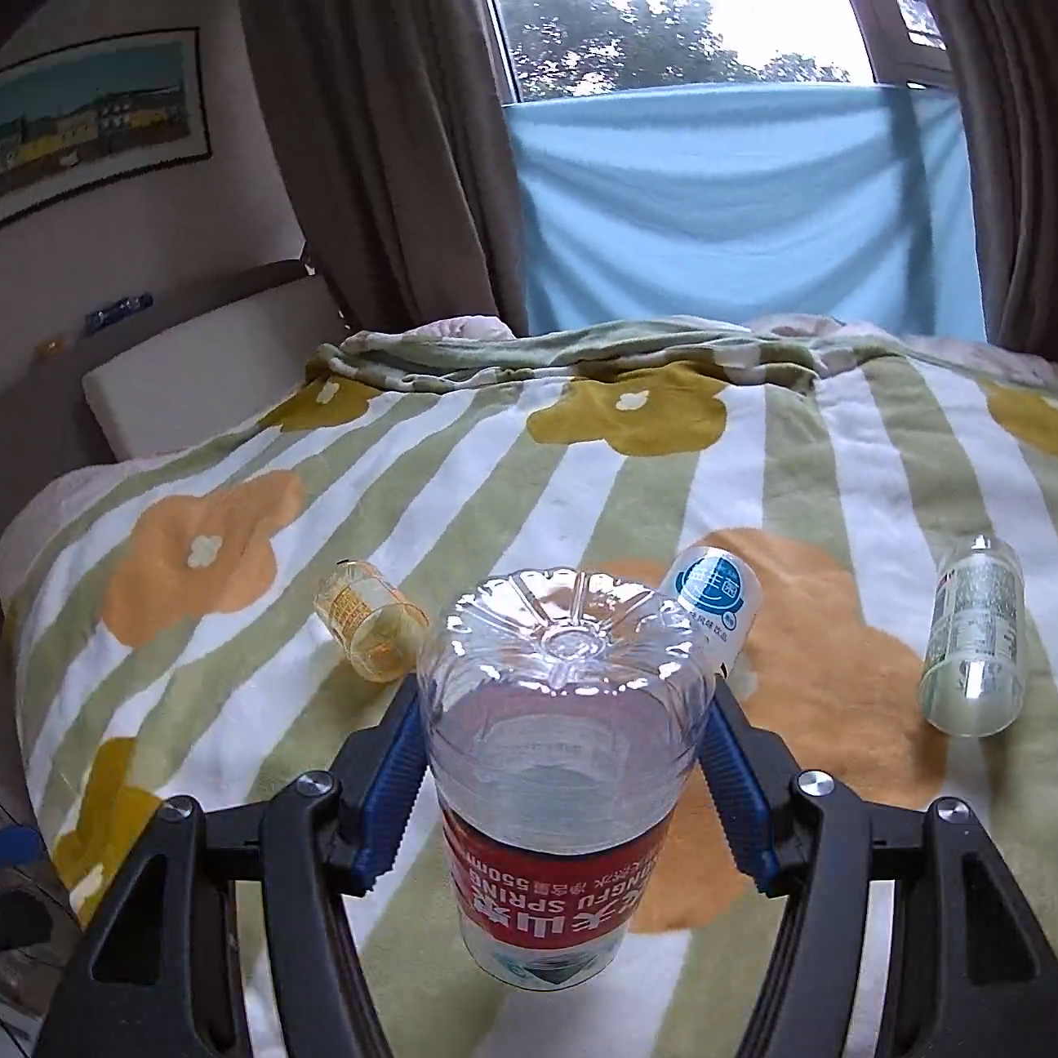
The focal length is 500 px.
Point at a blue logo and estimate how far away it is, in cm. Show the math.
Location: (707, 584)
Edges: (685, 568), (743, 604)
Size in pixels = sqrt((743 - 685)**2 + (604 - 568)**2) = 68 px
Real size ~ 3.8 cm
Distance from the camera = focal length * real size / size in pixels = 500 * 3.8 / 68 = 27.9 cm
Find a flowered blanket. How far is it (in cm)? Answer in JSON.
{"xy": [825, 451], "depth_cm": 43.6}
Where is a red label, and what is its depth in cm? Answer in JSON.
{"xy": [535, 900], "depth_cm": 9.2}
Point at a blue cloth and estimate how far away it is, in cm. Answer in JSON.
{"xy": [734, 204], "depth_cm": 83.6}
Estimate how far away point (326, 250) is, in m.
0.993
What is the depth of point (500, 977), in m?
0.115
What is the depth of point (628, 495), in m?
0.445
